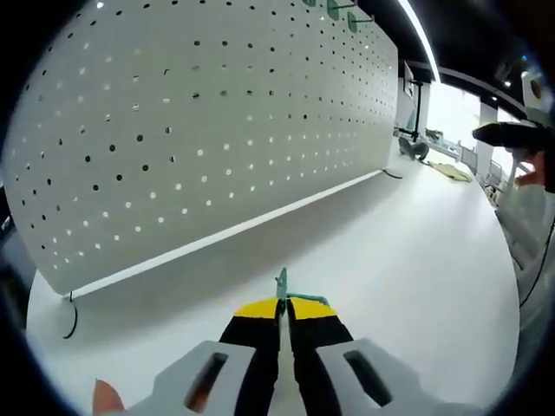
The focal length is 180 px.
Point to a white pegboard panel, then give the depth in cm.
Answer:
[199, 130], 13.6 cm

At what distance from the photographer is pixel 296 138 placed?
207 millimetres

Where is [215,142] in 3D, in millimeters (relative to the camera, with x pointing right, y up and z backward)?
(-60, 64, -151)

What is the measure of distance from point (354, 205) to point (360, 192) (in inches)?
2.27

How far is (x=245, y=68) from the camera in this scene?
13.0 centimetres

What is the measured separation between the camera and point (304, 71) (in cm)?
16.6

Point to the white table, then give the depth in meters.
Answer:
(408, 251), 0.185 meters

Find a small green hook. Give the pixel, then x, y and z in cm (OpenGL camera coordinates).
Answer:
(284, 286), at (0.2, -5.9, -13.8)

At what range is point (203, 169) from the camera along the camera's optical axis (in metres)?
0.155

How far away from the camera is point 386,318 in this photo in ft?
0.386

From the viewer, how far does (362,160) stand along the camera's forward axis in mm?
337

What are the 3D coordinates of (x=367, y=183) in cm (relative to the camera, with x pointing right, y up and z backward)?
(18.1, 6.2, -35.6)

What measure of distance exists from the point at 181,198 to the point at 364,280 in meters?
0.190

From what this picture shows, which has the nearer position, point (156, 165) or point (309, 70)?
point (156, 165)

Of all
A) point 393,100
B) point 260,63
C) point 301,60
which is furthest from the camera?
point 393,100

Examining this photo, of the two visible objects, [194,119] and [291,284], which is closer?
[194,119]

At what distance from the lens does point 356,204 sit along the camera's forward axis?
280mm

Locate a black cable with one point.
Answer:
(75, 321)

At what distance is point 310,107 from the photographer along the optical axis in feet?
0.650

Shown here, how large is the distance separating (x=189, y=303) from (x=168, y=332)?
0.111 feet

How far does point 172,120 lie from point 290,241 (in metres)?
0.169
